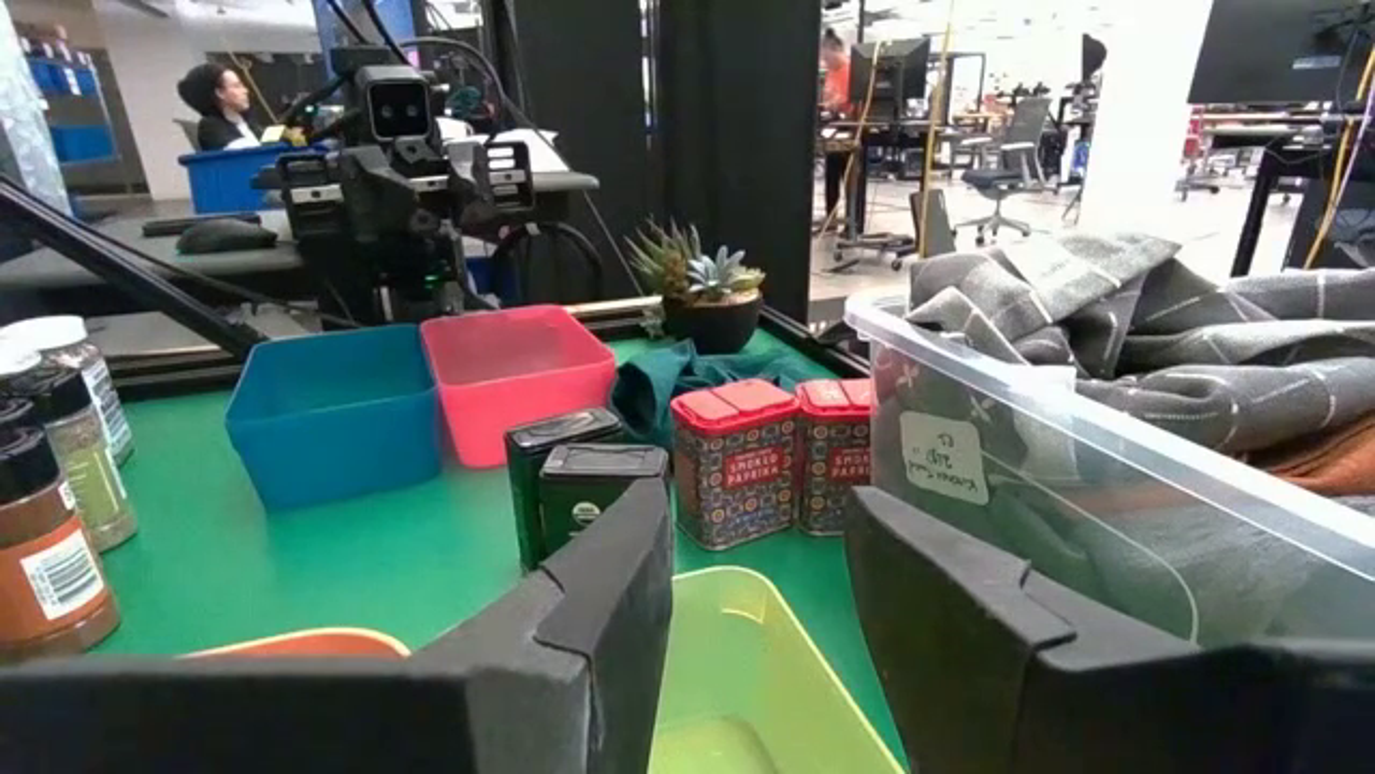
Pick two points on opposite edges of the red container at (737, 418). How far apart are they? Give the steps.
Physical size ≈ 9.1 cm
Edge pixels: (732, 386), (741, 543)
Size in pixels = √((741 − 732)² + (543 − 386)²) = 157 px
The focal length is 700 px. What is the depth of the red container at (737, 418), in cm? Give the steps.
Depth = focal length × physical size ÷ size in pixels = 700 × 9.1 ÷ 157 = 40.6 cm
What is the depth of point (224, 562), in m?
0.392
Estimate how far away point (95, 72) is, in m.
2.896
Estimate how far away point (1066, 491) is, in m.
0.233
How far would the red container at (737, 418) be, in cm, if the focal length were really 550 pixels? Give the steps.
Depth = focal length × physical size ÷ size in pixels = 550 × 9.1 ÷ 157 = 31.9 cm
